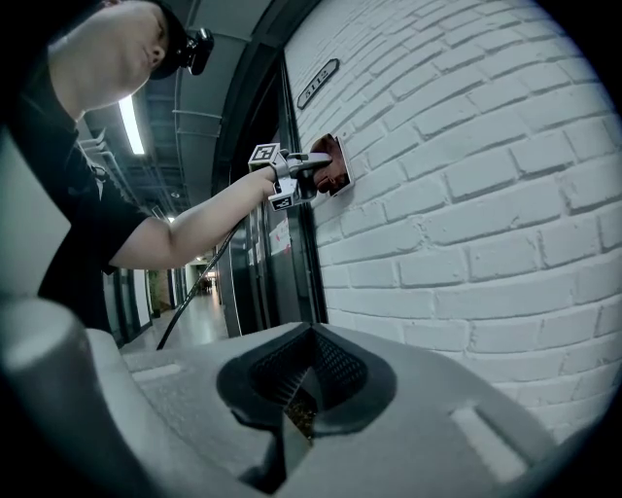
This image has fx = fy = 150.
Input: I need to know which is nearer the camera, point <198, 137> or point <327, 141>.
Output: point <327, 141>
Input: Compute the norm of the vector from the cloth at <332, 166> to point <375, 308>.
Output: ~35 centimetres
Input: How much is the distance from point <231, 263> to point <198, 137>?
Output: ~188 centimetres
